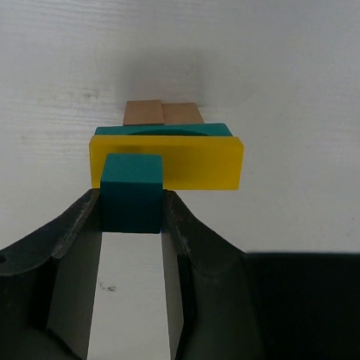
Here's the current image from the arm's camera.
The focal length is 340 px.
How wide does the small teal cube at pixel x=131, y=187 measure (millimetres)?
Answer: Somewhere near 25 millimetres.
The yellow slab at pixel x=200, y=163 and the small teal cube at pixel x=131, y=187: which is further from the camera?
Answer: I'd go with the yellow slab.
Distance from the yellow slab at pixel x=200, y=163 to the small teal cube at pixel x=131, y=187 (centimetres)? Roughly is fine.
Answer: Somewhere around 5 centimetres.
